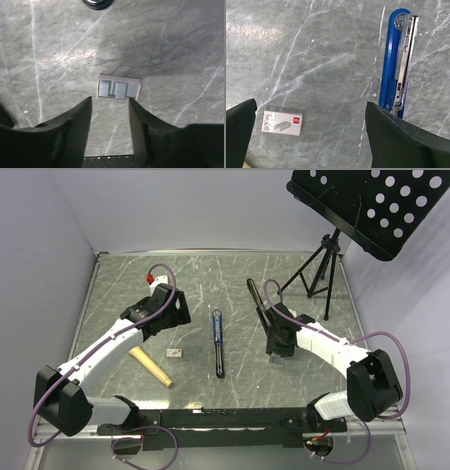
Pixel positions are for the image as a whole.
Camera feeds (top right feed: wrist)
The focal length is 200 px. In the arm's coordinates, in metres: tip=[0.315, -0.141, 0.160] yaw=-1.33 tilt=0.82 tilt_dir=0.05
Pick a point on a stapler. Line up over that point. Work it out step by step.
Stapler: pixel (394, 59)
Going straight down, the gripper lands at: (294, 85)
Error right in the image ~ 0.148 m
Error up in the image ~ 0.040 m
Image right, in the arm's axes = (cos(yaw), sin(yaw)) = (cos(-1.33), sin(-1.33)) = (0.238, -0.971)
Image up, in the arm's axes = (-sin(yaw), cos(yaw)) = (0.971, 0.238)
Move = error right * image right + error up * image up = 0.148 * (0.238, -0.971) + 0.040 * (0.971, 0.238) = (0.074, -0.134) m
Goal = tip + move = (0.315, -0.141) + (0.074, -0.134) = (0.389, -0.275) m
Length of the move = sqrt(0.074**2 + (-0.134)**2) = 0.153 m
Lined up already (within 0.02 m)? 0.153 >= 0.02, so no
